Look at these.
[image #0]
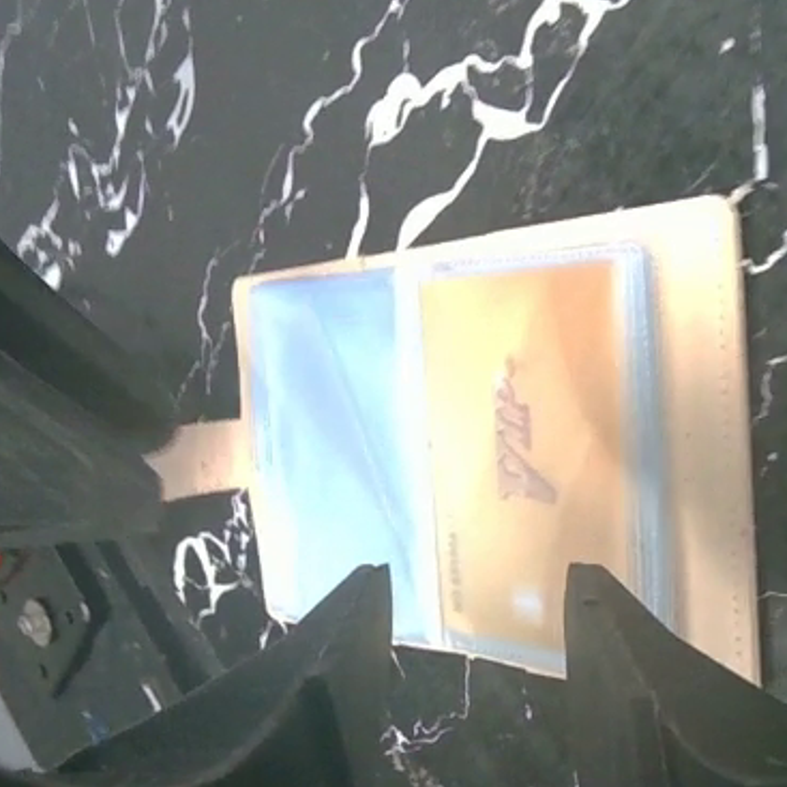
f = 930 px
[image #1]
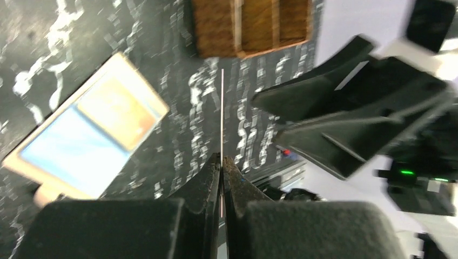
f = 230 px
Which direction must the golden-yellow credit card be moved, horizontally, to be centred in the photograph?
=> right
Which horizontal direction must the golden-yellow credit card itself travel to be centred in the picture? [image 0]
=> left
